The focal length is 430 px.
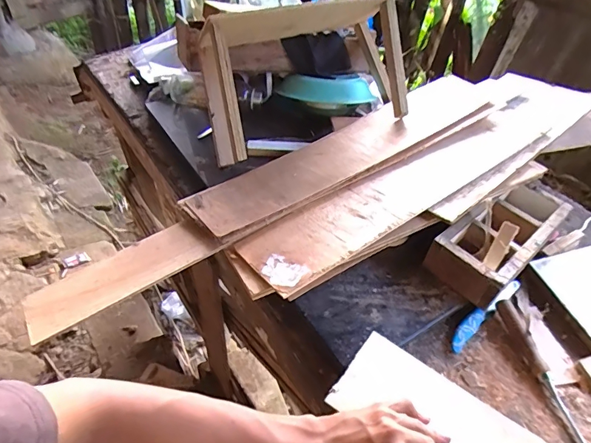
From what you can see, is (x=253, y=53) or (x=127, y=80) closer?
(x=253, y=53)

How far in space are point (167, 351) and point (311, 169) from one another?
36.35 inches

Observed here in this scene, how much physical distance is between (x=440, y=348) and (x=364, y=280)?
0.137 meters

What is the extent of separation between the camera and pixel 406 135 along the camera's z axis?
0.789 metres

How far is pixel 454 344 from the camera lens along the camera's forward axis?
1.903 ft

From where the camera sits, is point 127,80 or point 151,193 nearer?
point 127,80

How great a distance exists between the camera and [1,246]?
1.629 meters

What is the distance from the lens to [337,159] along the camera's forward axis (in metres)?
0.734

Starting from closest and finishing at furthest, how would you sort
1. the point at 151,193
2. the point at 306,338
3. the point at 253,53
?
the point at 306,338, the point at 253,53, the point at 151,193

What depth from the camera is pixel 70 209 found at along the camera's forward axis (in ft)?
6.612

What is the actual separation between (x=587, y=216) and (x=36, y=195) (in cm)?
213.3

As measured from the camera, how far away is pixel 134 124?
3.016 ft

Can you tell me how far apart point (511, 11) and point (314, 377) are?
2.473 meters

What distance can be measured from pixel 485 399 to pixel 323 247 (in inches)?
10.95

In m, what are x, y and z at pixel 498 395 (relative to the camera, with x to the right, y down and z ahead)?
(0.256, 0.220, 0.539)

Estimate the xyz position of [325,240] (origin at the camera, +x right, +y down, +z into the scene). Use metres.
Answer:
(0.043, 0.027, 0.605)

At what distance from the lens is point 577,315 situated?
2.041ft

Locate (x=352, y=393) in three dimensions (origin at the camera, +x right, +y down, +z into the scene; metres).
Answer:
(0.067, 0.202, 0.502)

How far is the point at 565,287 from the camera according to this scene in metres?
0.651

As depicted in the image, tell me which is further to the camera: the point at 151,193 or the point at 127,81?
the point at 151,193

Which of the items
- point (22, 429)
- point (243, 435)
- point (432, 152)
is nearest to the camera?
point (22, 429)

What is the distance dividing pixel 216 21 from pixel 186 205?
11.70 inches

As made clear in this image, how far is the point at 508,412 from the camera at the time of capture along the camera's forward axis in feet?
1.716
